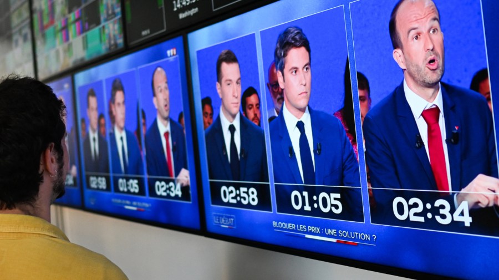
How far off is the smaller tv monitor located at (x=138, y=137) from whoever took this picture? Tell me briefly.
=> Around 2.93 m.
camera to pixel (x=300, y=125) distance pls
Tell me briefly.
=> Roughly 2.20 m.
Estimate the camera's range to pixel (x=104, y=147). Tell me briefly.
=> 3.20 m or so.
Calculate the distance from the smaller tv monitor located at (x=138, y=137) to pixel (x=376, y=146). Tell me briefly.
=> I get 1.23 m.
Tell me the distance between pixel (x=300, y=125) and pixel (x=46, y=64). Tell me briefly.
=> About 1.99 m, straight-line.
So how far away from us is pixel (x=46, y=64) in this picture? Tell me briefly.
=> Estimated at 3.74 m.
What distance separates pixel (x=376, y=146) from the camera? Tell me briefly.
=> The camera is 1.99 m from pixel (x=376, y=146).
